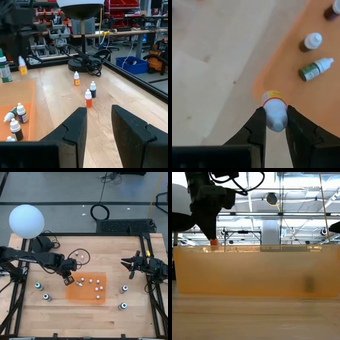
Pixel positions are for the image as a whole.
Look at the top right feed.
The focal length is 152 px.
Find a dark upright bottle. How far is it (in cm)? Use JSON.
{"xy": [312, 41], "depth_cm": 19.8}
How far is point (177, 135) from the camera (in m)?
0.222
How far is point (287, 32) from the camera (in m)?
0.217
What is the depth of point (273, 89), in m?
0.221
